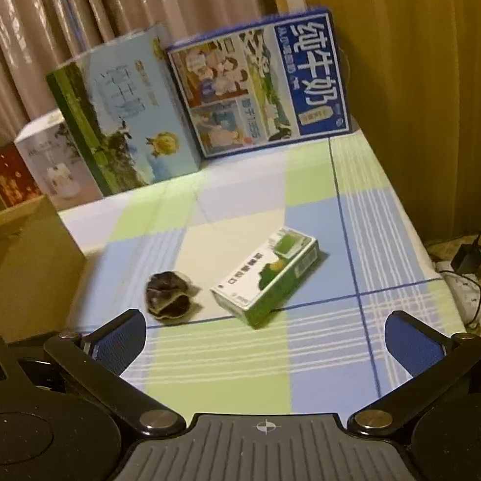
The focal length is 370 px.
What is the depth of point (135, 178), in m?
0.656
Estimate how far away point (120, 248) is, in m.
0.534
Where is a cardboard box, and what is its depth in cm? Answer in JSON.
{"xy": [26, 269], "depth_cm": 37.5}
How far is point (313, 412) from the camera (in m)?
0.279
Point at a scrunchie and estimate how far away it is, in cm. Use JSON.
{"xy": [171, 296], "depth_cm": 38.1}
